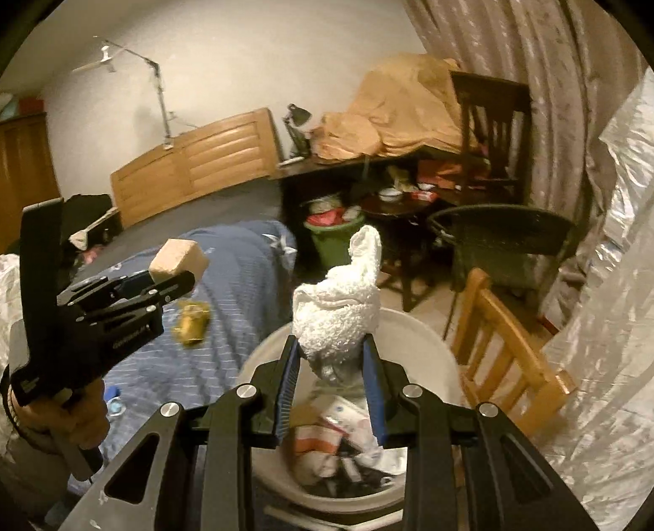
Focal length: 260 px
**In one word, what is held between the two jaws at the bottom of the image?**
Cloth

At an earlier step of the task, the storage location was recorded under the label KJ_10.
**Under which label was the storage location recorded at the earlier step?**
The storage location was recorded under the label KJ_10.

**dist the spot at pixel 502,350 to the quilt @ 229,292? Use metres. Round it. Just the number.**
0.50

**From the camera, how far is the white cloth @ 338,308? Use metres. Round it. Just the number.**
0.13

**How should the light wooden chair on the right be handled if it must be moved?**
Grip its backrest firmly.

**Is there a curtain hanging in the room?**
Yes, a curtain is hanging in the room.

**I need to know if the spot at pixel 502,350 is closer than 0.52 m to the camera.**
yes

